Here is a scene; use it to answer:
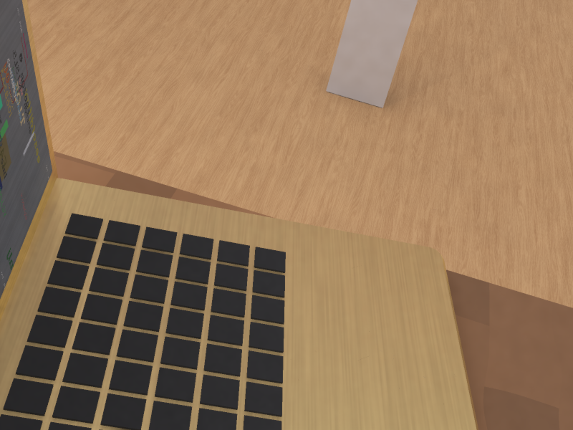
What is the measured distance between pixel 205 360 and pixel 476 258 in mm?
1401

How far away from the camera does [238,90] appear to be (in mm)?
2064

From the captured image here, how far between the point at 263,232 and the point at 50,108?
1.446 metres

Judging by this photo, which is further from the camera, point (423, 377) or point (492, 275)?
point (492, 275)

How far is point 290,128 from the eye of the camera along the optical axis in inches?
77.89

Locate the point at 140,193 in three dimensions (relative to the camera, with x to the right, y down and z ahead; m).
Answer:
(-0.082, -0.012, 0.506)

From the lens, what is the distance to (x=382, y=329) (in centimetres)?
44.0

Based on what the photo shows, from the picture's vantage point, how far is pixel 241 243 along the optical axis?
47.0cm

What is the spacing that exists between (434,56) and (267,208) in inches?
37.73

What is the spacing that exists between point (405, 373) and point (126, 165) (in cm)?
137.1

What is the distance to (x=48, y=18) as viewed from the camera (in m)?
2.143

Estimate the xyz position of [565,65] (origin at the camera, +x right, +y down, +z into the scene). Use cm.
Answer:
(80.6, -43.1, 261.1)

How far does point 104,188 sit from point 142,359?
4.94 inches

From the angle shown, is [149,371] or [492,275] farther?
[492,275]

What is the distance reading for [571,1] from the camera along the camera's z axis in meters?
3.075

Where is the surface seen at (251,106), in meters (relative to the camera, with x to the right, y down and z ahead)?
(-0.078, -0.242, 2.019)

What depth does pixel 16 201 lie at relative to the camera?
40.9 cm

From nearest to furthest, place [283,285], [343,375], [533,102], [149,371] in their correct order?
[149,371] → [343,375] → [283,285] → [533,102]

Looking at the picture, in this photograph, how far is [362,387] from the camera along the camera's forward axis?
1.332 feet

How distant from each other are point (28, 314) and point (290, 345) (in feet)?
0.388

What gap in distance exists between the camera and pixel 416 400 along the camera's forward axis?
40.7 cm

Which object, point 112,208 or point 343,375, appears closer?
point 343,375

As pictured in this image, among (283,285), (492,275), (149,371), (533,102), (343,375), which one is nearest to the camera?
(149,371)
